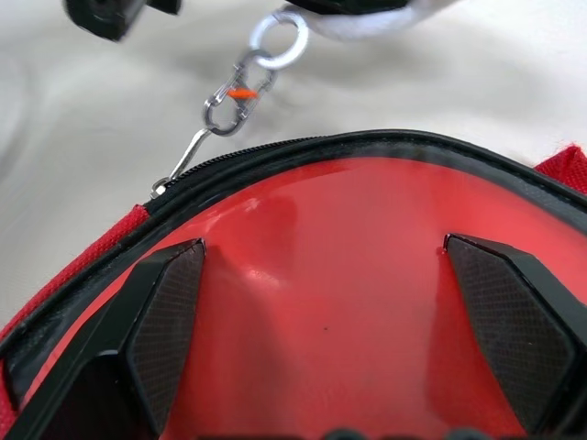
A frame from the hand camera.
the surface at column 260, row 340 depth: 9.2 centimetres
the surface at column 27, row 159 distance to camera: 16.3 centimetres
more remote of the surface at column 276, row 374 and the surface at column 551, row 332: the surface at column 276, row 374
sensor-to-surface at column 521, row 414 distance: 6.8 centimetres
the surface at column 237, row 358 distance from lens: 8.9 centimetres
